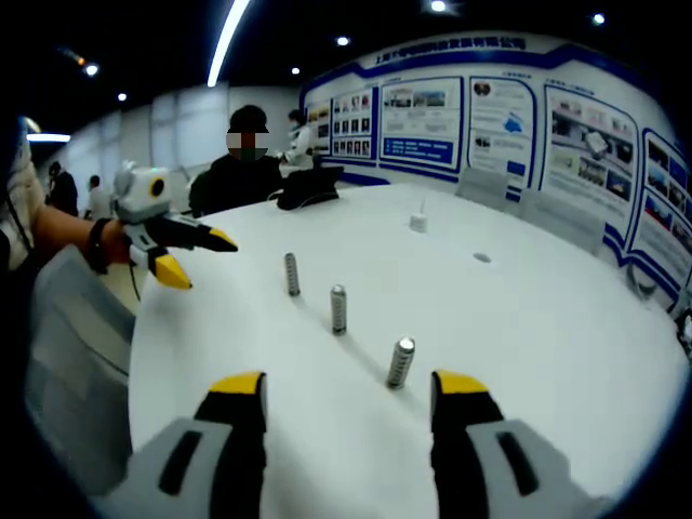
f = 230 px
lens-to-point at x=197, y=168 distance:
3.3 m
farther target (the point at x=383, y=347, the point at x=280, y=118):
The point at x=280, y=118
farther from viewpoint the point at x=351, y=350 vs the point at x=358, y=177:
The point at x=358, y=177
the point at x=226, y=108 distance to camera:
3.1 m
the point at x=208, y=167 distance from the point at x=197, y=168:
0.2 m
